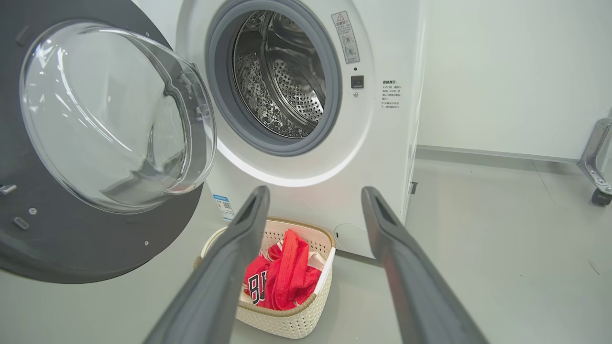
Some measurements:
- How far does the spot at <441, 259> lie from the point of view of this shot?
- Roughly 0.582 m.
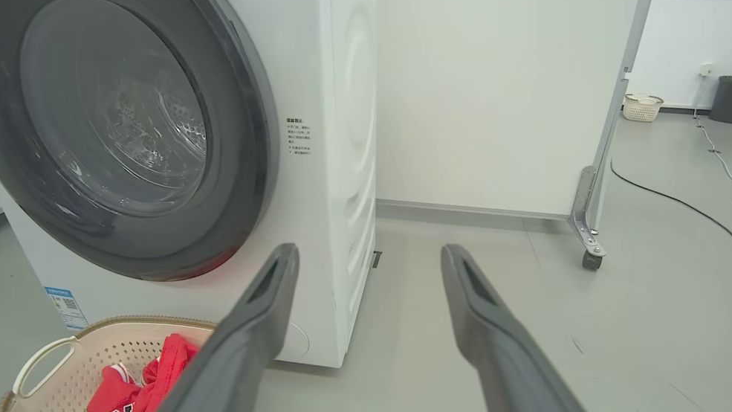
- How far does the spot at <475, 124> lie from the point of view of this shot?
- Roughly 1.046 m.
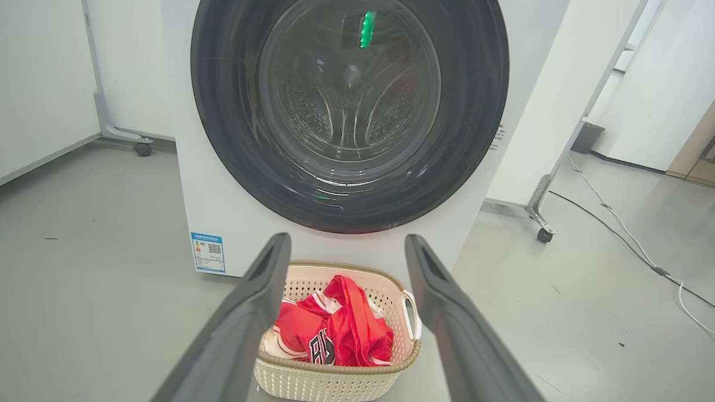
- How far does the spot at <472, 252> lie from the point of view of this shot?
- Roughly 1.004 m.
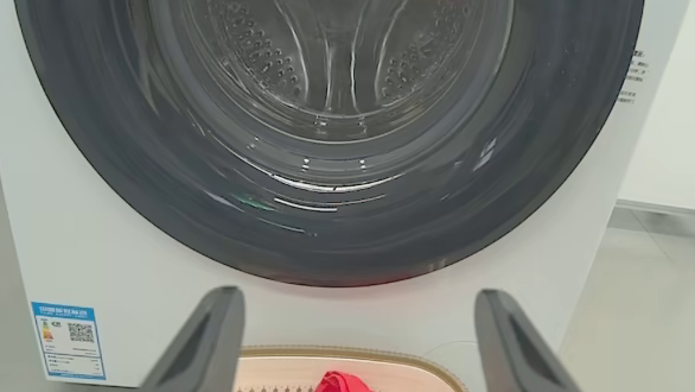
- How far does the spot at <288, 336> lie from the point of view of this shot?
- Roughly 0.622 m.
